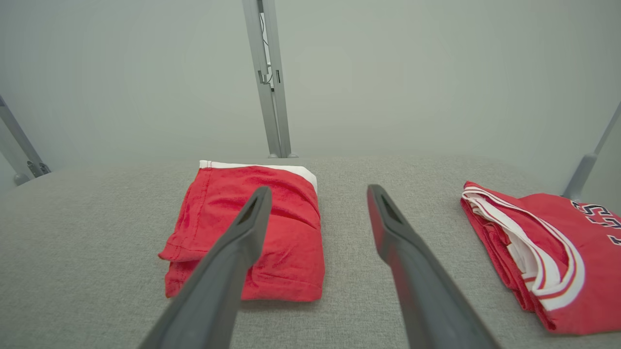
From the camera's point of view, which is nearer: the point at (308, 61) or the point at (381, 287)? Use a full sentence.
The nearer to the camera, of the point at (308, 61) and the point at (381, 287), is the point at (381, 287).
Where along the depth axis is the point at (313, 250), counting from the camera? (Unit: m) Roughly is fine. Use a full sentence.
The estimated depth of the point at (313, 250) from the camera is 0.23 m.
Estimate the camera's range to the point at (226, 327). (Unit: m) Roughly is fine. Use a full sentence.
The point at (226, 327) lies at roughly 0.06 m from the camera.
Any idea how far the point at (95, 151) is from the point at (110, 112)? (Unit: m) Roughly is fine. Use a full sentence.
The real-world distance between the point at (95, 151) and the point at (110, 112) is approximately 0.21 m.
Which is further off, the point at (110, 112) or the point at (535, 32)? Use a full sentence.
Looking at the point at (110, 112) and the point at (535, 32), the one further back is the point at (110, 112).
How far away does the point at (95, 151) sit from the point where this was shot? (Unit: m) Roughly is fine. Use a full sentence.
From where the picture was taken, the point at (95, 151) is about 0.90 m away.
